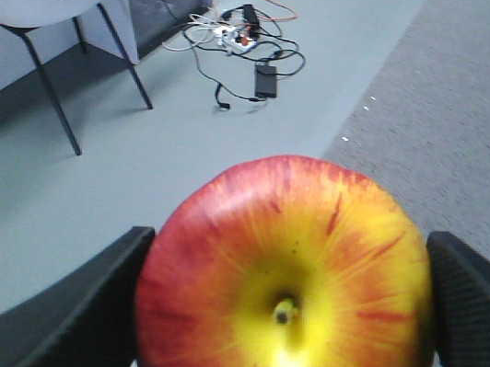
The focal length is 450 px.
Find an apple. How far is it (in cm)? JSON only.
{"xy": [285, 275], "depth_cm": 10.1}
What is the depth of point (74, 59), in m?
2.091
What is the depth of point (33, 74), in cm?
197.6
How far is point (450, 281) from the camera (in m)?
0.098
